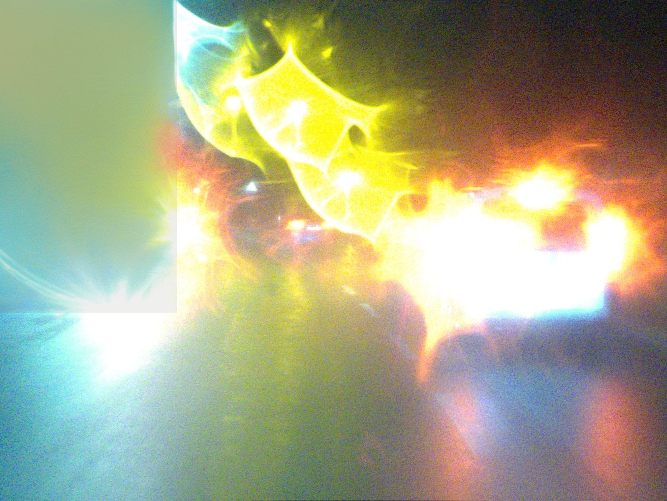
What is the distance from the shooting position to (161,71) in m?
54.1

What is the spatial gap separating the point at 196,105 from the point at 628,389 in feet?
136

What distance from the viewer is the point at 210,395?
12.1m

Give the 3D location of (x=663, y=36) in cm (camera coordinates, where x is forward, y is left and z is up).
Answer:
(3487, -806, 521)

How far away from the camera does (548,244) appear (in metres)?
14.4

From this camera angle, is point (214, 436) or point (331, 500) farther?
point (214, 436)

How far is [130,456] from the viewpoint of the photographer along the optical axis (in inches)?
353

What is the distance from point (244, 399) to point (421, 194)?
12.0ft

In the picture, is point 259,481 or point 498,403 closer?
point 259,481

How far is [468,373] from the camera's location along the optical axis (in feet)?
46.8

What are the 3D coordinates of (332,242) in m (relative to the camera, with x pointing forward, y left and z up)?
(49.84, 0.05, 0.28)

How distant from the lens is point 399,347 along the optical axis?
1444 centimetres

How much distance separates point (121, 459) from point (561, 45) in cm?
3665

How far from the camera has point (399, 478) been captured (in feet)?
27.5

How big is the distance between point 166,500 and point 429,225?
283 inches

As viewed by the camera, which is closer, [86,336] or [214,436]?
[214,436]

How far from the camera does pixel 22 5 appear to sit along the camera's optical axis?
21743 millimetres

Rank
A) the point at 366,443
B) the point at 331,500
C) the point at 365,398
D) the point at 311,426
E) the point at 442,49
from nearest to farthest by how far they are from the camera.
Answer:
1. the point at 331,500
2. the point at 366,443
3. the point at 311,426
4. the point at 365,398
5. the point at 442,49

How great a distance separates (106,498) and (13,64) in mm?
15219

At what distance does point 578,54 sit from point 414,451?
35.4 metres

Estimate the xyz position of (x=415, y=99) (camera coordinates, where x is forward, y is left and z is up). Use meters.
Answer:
(62.94, -3.61, 6.59)

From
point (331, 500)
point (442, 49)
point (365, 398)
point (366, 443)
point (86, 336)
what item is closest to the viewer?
point (331, 500)

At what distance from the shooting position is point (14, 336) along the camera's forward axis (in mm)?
21995
